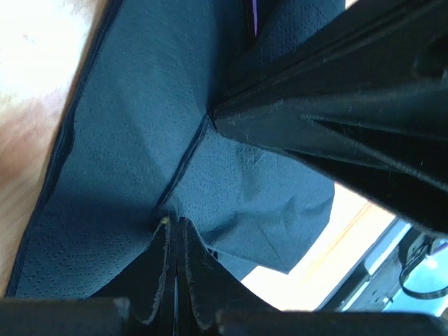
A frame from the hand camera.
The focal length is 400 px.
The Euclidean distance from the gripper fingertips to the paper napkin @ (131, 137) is 44 millimetres.
